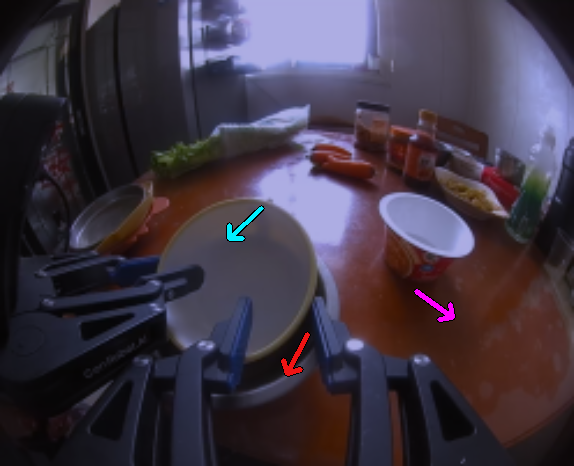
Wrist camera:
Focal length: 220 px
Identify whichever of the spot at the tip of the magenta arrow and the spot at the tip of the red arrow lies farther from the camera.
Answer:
The spot at the tip of the magenta arrow.
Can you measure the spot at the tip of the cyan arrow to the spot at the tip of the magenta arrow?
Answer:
Roughly 21.8 centimeters.
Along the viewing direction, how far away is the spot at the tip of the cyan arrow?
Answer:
Roughly 17.2 centimeters.
